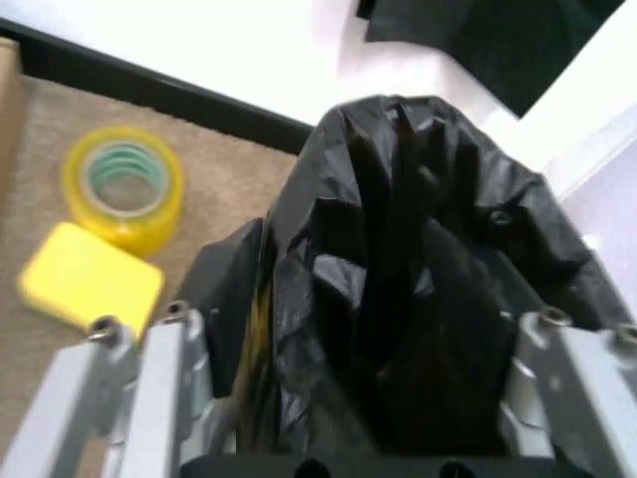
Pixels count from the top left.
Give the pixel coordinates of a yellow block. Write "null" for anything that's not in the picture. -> [92, 289]
